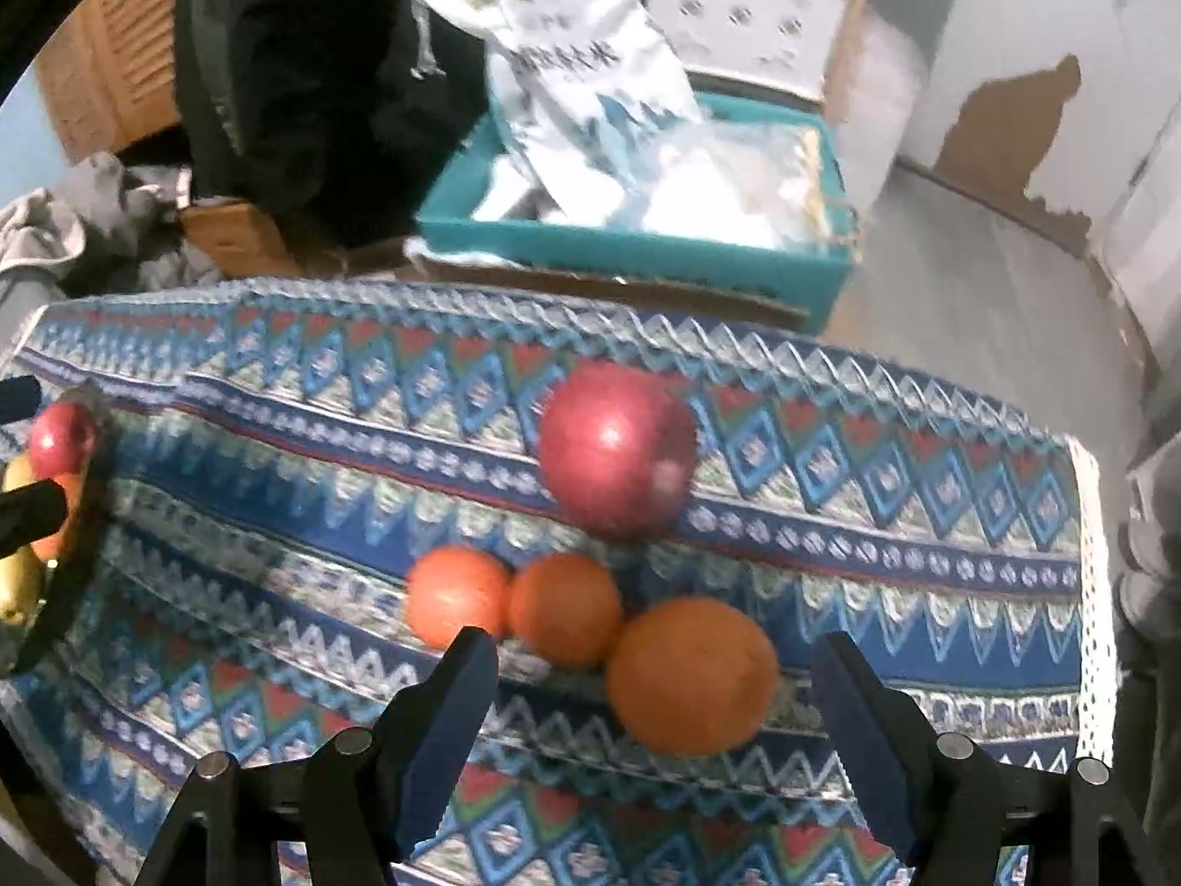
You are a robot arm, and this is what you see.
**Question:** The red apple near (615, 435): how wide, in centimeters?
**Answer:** The red apple near (615, 435): about 6.6cm.

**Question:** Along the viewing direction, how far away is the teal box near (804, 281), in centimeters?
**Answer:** 36.4cm from the camera.

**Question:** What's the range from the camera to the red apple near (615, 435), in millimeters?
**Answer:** I'd estimate 190mm.

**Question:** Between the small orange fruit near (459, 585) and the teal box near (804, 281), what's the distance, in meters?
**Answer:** 0.326m

